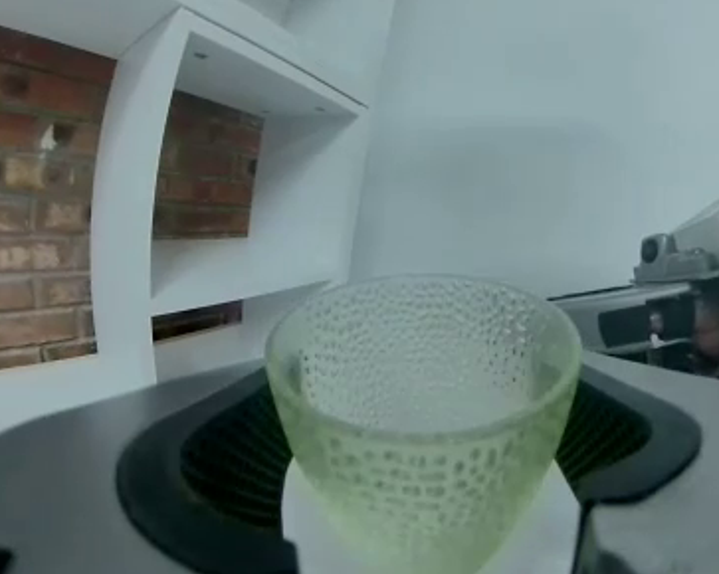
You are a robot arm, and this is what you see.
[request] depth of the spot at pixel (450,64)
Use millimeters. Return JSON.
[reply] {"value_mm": 457}
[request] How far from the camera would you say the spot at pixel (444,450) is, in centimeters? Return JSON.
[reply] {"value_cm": 5.4}
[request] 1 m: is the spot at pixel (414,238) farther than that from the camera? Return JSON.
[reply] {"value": false}
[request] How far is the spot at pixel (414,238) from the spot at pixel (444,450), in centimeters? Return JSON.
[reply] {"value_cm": 53.9}
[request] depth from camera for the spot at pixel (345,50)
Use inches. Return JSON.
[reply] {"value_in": 14.9}
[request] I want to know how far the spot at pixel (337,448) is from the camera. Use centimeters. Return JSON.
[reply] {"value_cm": 6.3}
